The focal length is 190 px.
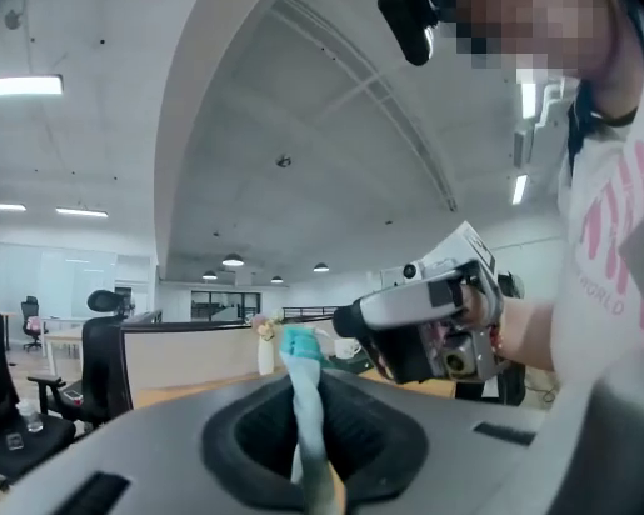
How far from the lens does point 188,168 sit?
8.765 ft

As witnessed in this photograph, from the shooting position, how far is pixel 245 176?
10.526 ft

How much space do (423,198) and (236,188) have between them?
428.4 centimetres

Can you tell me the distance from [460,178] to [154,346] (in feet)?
16.875

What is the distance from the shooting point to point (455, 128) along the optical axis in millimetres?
2371

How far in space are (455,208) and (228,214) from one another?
5.889 meters

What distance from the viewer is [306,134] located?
101.77 inches

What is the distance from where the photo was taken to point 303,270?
607.7 cm

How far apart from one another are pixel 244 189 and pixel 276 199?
0.731 metres

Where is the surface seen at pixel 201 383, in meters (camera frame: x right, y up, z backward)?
(-0.511, -0.537, -0.608)

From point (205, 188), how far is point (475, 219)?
6.502 meters

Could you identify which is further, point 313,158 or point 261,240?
point 261,240

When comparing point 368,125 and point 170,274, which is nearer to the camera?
point 368,125

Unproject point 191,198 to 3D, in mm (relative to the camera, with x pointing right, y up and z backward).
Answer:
(-2683, 1307, -3358)

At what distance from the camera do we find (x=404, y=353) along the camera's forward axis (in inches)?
6.37

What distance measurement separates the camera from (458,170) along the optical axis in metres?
3.281

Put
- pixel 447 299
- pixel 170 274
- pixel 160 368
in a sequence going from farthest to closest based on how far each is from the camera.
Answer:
pixel 170 274, pixel 160 368, pixel 447 299

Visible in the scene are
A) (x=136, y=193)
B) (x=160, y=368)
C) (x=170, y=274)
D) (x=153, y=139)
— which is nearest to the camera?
(x=160, y=368)

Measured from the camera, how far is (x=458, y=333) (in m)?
0.155

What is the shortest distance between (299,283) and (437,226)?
14.458 feet

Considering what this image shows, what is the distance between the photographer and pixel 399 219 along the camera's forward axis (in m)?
5.353

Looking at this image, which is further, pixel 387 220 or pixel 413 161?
pixel 387 220

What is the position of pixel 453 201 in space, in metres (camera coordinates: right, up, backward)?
(3.292, 1.436, -4.230)
